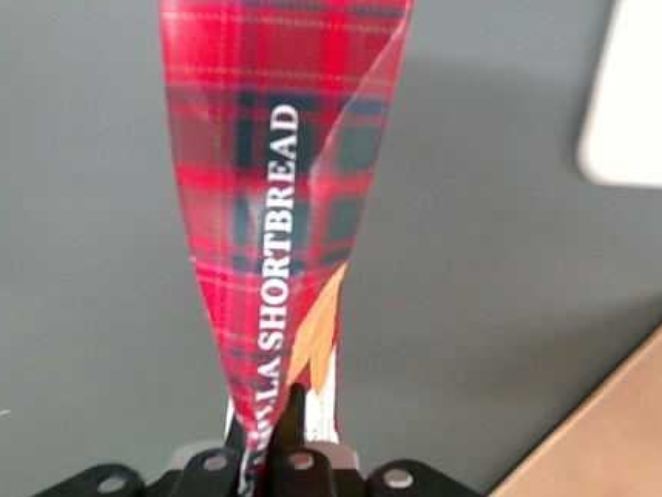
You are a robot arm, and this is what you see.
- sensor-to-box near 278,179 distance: 4 in.
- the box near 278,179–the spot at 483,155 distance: 18 in.
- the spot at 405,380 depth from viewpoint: 25 in.
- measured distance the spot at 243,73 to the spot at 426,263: 19 in.
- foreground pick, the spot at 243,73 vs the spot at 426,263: The spot at 243,73.
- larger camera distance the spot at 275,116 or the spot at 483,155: The spot at 483,155.
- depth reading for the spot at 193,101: 4 in.
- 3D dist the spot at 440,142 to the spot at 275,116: 17 in.
